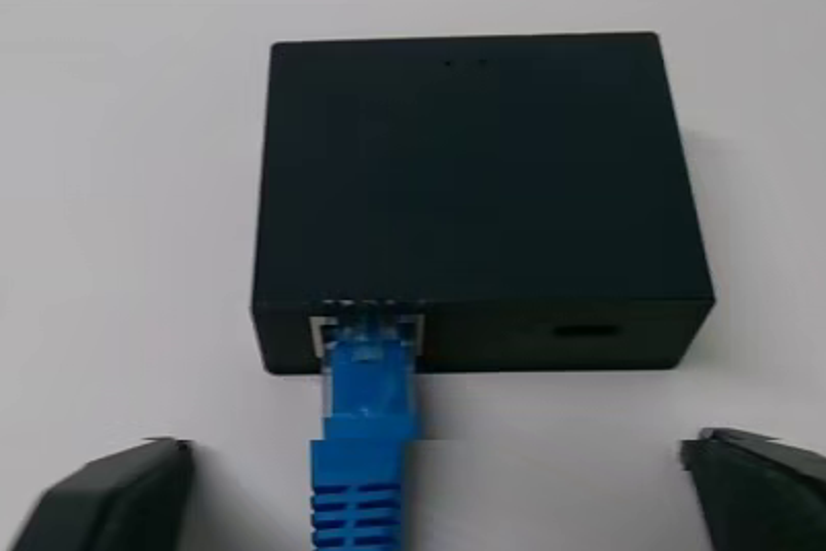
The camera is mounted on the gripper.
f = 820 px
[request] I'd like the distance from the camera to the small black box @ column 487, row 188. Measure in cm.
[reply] ~10.1cm
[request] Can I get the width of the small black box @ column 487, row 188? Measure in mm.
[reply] ~52mm
